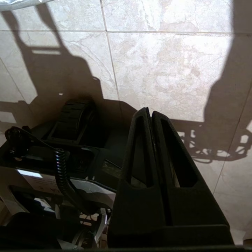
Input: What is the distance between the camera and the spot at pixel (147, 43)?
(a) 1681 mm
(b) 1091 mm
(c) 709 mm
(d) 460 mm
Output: d
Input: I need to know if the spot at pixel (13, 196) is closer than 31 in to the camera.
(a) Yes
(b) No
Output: a
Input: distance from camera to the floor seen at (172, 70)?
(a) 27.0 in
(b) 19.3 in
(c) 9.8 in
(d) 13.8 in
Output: b
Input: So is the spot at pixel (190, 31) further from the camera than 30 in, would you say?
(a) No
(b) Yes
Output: a
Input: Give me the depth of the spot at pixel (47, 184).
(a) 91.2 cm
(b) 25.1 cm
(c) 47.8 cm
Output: c
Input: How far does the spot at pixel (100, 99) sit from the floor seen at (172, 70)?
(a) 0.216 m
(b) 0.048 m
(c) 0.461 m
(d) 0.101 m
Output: a
